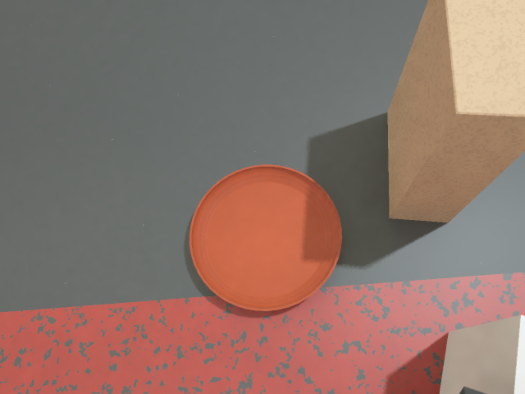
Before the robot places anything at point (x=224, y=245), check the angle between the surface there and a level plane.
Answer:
0°
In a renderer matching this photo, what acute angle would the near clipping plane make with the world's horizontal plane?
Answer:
24°
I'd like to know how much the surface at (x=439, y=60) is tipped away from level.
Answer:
90°
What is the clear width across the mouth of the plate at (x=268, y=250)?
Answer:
13 cm
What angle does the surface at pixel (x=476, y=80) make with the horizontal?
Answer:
0°
